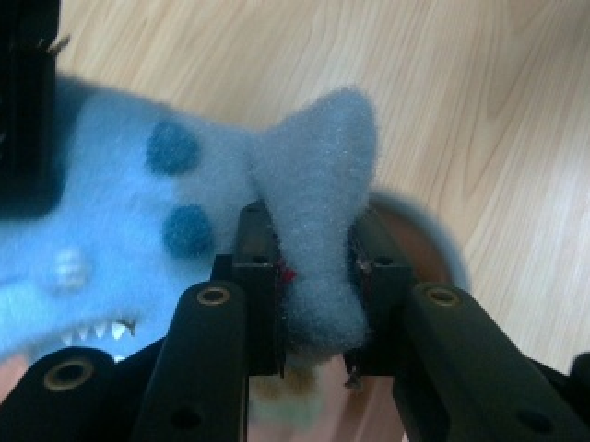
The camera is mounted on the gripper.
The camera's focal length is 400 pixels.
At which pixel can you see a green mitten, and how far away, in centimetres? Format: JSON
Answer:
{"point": null, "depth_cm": null}
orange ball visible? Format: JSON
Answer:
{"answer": false}
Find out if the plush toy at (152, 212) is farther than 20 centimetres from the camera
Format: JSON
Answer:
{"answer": false}
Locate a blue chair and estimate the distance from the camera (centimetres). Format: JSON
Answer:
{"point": null, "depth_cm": null}
